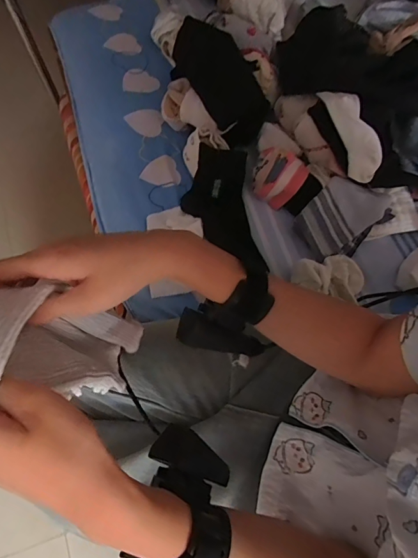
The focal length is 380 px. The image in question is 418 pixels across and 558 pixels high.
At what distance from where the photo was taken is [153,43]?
0.689 m

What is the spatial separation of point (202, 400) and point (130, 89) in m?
0.518

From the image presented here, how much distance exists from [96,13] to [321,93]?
18.55 inches

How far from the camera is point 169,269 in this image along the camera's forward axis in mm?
297

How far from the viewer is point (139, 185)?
58.5 centimetres

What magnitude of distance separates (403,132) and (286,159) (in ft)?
0.543

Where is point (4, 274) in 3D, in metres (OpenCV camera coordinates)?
(-0.151, -0.003, 0.283)

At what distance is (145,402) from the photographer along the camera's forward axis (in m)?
0.455

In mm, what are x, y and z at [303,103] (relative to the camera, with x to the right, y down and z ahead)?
(137, -254, 559)

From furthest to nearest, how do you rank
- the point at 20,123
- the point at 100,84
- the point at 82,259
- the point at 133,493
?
the point at 20,123 → the point at 100,84 → the point at 82,259 → the point at 133,493

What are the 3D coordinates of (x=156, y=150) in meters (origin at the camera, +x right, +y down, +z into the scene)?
(-0.082, -0.202, 0.607)

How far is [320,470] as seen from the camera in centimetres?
35.9

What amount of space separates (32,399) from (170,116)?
0.502m

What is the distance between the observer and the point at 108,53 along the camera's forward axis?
0.685 meters

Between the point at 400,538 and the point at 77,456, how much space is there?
0.197m

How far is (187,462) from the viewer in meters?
0.295

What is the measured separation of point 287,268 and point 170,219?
183 millimetres

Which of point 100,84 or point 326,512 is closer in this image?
point 326,512

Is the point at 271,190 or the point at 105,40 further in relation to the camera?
the point at 105,40

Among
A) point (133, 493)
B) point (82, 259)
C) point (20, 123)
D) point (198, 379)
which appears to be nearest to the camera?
point (133, 493)

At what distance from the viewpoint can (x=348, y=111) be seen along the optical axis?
504 millimetres

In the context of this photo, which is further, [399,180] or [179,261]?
[399,180]

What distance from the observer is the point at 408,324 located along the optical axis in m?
0.311
